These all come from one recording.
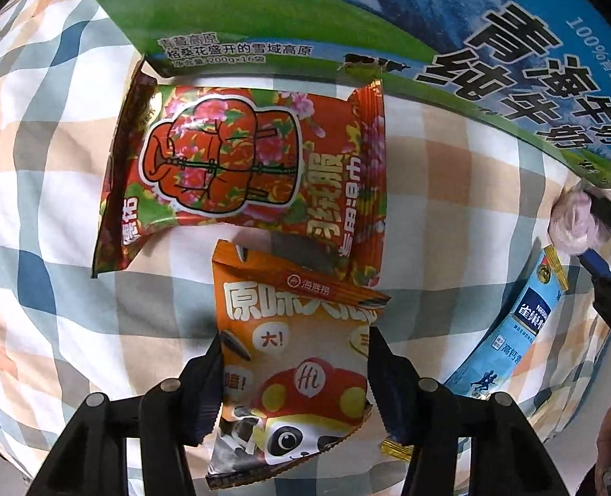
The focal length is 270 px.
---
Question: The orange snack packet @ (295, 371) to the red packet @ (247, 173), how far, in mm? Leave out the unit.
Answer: 80

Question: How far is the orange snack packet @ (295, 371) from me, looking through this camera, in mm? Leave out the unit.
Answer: 91

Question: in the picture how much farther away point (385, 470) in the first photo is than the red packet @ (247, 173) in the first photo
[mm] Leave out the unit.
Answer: 28

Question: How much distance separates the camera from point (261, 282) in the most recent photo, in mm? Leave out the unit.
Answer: 99

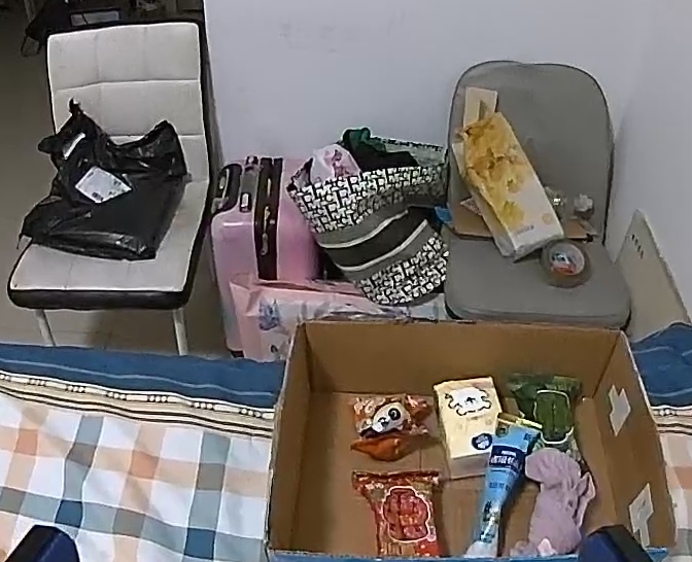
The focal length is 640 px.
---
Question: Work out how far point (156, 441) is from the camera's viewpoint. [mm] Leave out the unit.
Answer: 639

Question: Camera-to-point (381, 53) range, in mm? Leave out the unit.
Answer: 1395

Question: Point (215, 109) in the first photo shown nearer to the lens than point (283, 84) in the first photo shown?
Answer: Yes.

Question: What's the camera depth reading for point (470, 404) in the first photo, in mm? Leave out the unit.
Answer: 65

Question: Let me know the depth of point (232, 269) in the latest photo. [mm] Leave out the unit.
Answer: 1422

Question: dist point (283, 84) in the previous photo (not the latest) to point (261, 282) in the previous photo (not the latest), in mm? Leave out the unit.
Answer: 104

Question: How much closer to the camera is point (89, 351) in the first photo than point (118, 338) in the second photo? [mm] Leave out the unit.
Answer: 1659

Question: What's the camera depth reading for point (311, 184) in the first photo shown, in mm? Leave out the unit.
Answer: 112

